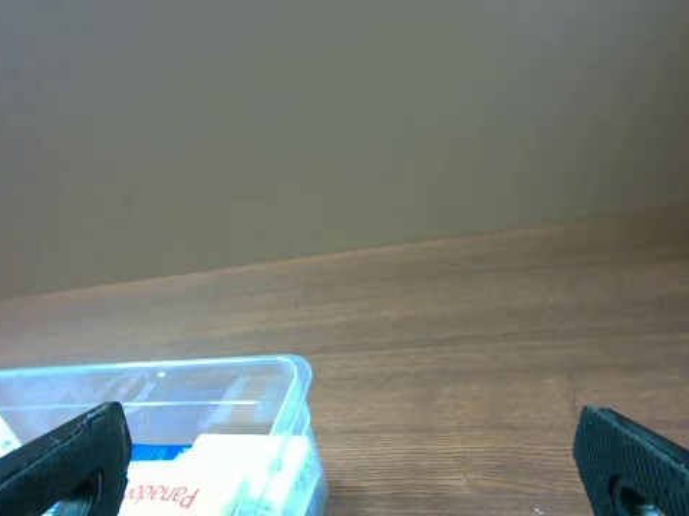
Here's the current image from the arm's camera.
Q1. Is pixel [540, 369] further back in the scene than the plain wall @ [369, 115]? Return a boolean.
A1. False

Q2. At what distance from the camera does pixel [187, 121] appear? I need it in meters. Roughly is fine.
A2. Pixel [187, 121] lies at roughly 0.60 m from the camera.

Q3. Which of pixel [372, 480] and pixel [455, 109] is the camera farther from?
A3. In this photo, of pixel [372, 480] and pixel [455, 109], the more distant one is pixel [455, 109].

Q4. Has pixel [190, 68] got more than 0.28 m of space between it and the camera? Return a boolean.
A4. True

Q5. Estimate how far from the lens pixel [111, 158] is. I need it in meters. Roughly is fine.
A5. From where the picture was taken, pixel [111, 158] is about 0.64 m away.

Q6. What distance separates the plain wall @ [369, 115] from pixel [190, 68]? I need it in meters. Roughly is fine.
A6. The distance from the plain wall @ [369, 115] to pixel [190, 68] is 0.23 m.

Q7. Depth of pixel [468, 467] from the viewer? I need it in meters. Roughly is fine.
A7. The distance from the camera to pixel [468, 467] is 0.30 m.

